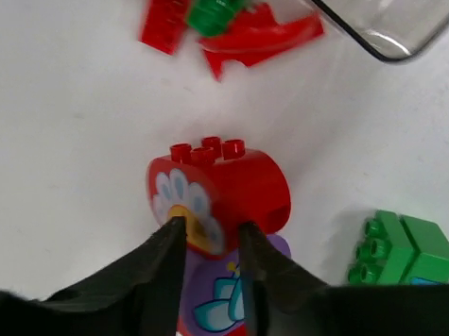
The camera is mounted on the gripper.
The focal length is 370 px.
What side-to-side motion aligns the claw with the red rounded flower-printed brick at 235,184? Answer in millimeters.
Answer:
Estimate: 10 mm right.
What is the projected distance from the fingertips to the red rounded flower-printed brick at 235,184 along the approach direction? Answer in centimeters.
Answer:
About 0.6 cm along the axis.
